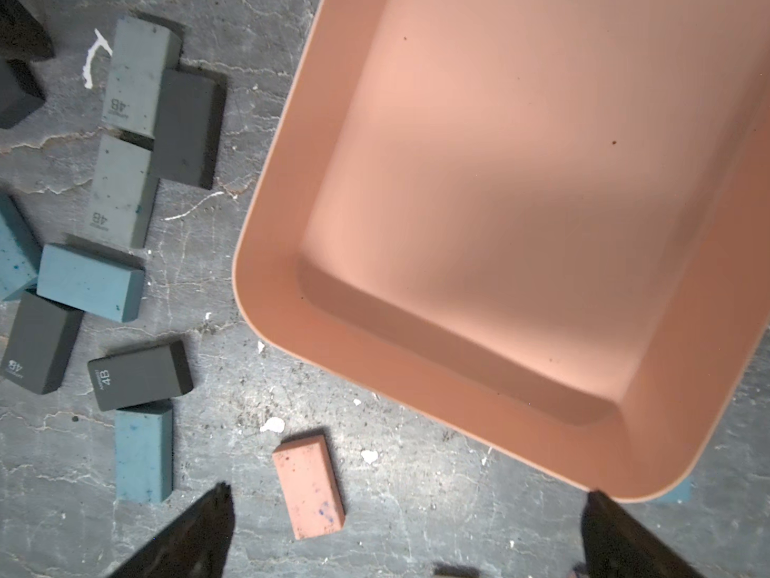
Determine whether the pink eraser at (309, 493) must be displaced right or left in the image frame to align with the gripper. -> Right.
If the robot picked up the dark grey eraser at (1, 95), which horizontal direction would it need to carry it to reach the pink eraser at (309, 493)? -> Right.
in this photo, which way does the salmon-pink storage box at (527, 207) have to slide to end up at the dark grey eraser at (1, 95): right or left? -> Left.
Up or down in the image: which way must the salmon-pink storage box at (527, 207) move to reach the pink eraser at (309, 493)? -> Down.
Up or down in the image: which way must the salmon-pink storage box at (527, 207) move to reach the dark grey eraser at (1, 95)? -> Up.
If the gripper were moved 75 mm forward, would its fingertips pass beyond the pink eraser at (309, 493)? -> Yes.
